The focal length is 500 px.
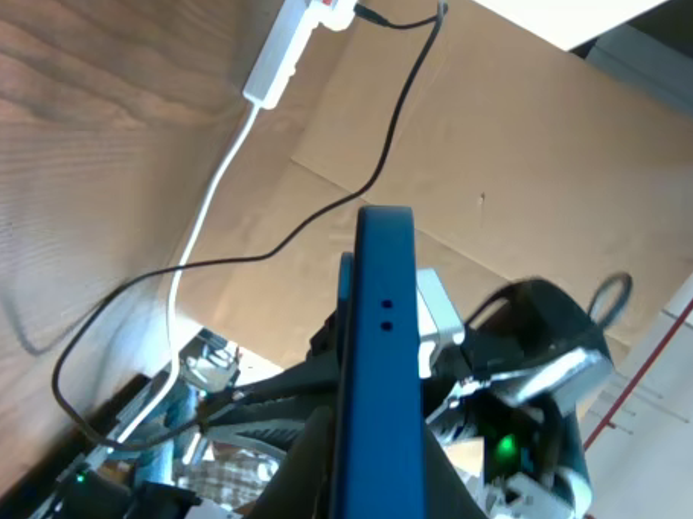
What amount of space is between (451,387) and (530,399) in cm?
10.0

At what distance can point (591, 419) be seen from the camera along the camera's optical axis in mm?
3250

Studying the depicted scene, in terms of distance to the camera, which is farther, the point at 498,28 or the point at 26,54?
the point at 498,28

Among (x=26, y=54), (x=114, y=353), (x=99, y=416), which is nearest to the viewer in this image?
(x=26, y=54)

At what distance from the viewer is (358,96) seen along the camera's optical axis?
0.93 m

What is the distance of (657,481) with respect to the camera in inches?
128.33

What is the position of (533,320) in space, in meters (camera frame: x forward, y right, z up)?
(0.280, 0.107, -0.035)

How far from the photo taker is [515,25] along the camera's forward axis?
2.820 feet

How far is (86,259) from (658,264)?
954mm

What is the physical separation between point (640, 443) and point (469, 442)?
3.65m

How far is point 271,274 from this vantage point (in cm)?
104.6

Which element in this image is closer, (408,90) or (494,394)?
(494,394)

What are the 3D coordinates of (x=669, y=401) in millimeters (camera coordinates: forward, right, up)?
(3149, 2104, -923)

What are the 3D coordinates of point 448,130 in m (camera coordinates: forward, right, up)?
(0.919, 0.191, 0.241)

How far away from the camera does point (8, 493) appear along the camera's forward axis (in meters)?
0.47

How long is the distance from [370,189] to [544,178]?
1.068ft

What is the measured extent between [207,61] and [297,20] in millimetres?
135

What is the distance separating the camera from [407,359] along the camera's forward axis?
0.263 ft

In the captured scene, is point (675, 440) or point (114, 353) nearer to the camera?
point (114, 353)

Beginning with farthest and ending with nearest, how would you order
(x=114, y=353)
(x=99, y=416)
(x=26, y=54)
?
(x=99, y=416), (x=114, y=353), (x=26, y=54)

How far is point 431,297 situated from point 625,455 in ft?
12.47

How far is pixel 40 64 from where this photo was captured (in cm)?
22.2

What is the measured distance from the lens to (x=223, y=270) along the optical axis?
93.5 centimetres
